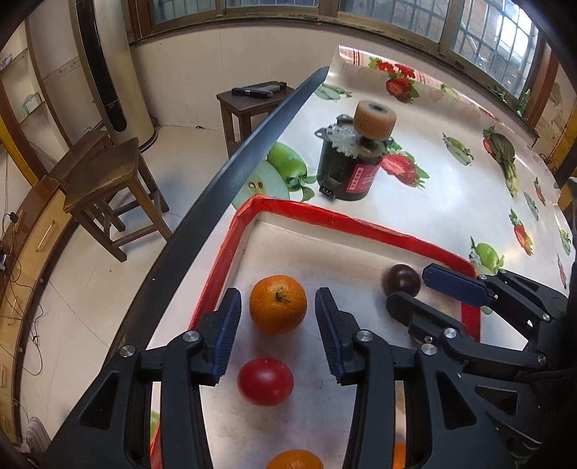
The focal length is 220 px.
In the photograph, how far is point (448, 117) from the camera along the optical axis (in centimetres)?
31.9

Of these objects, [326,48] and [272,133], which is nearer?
[272,133]

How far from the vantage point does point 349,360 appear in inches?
2.76

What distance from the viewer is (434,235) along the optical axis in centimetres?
18.8

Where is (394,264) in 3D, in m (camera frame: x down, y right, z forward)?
(0.021, 0.087, 0.148)

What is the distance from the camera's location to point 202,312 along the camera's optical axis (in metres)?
0.12

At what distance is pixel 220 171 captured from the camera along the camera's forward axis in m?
0.21

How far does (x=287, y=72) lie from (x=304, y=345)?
132.8cm

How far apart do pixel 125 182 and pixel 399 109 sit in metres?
0.84

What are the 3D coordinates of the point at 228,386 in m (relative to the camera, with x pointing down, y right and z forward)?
(0.095, -0.031, 0.116)

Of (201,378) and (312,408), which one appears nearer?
(201,378)

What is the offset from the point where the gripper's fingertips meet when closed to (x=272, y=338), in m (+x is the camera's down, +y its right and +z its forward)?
(0.031, -0.003, 0.003)

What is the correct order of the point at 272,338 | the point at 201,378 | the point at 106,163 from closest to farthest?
the point at 201,378 → the point at 272,338 → the point at 106,163

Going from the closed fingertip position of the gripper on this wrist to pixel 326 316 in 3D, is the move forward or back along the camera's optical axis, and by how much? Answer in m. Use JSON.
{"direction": "back", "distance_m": 0.035}

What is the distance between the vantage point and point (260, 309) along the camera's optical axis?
118mm

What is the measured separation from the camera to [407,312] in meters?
0.11

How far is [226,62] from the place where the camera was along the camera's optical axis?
3.375 ft

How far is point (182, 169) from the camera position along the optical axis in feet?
4.33

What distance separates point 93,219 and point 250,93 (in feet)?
3.77

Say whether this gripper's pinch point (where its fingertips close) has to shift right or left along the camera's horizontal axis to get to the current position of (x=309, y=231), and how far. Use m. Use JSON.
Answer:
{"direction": "right", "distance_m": 0.024}

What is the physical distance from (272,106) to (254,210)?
93.1 cm

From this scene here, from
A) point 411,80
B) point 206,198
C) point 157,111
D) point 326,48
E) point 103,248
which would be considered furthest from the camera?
point 157,111

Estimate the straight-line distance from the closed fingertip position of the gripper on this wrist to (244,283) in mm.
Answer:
30

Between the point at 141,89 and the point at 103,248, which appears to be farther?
the point at 141,89

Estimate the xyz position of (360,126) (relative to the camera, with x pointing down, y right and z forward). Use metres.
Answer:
(-0.085, 0.064, 0.149)

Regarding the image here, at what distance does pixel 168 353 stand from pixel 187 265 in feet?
0.32

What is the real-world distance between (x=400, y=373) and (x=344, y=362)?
0.075 feet
